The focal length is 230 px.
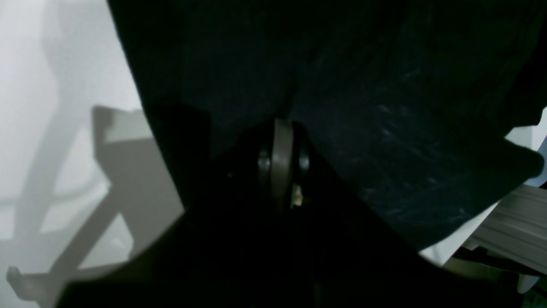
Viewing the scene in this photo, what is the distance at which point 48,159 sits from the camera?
9.9 cm

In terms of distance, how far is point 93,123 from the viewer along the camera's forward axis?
102mm

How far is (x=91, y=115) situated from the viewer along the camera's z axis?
0.100m

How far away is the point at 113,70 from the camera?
0.325 ft

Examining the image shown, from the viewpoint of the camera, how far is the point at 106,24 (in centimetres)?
9.4

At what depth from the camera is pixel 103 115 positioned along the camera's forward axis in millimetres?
102

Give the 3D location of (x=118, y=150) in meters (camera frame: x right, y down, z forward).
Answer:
(-0.075, -0.003, 0.108)

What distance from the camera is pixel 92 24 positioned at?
9.3 centimetres

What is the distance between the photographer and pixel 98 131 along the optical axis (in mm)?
103
